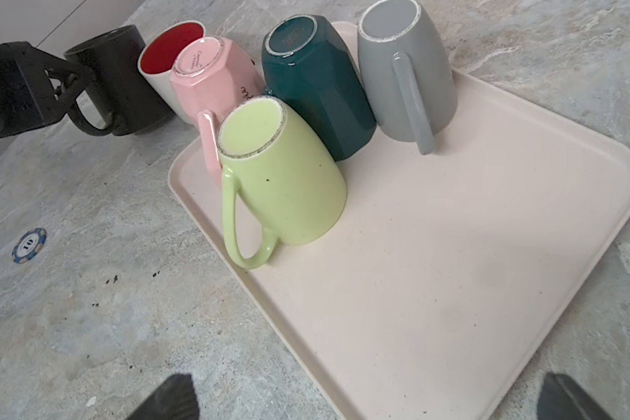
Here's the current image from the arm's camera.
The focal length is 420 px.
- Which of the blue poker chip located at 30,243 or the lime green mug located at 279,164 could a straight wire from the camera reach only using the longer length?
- The blue poker chip.
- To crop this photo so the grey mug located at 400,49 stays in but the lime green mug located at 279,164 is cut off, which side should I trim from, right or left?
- Left.
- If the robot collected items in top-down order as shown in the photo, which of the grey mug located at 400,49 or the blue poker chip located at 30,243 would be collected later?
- The blue poker chip.
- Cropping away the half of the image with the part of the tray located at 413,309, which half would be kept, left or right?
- Left.
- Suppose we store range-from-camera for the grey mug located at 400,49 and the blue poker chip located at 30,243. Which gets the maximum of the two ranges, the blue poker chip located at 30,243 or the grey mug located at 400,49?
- The blue poker chip.
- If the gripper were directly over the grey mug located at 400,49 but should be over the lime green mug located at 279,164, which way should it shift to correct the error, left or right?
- Left.
